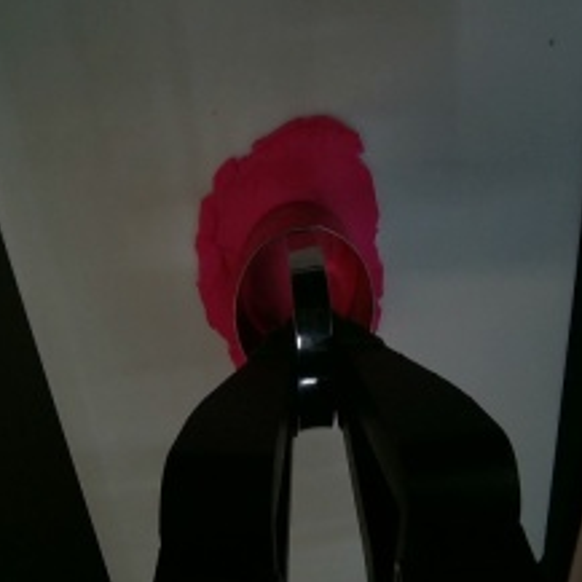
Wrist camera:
Operator: Find the depth of the spot at pixel (x=38, y=489).
Robot: 24 cm
Operator: Please determine how far apart the spot at pixel (x=355, y=207) and the spot at pixel (x=6, y=384) are.
Robot: 19 cm
Operator: I want to know how far the spot at pixel (x=38, y=489) is from the spot at pixel (x=274, y=25).
Robot: 23 cm
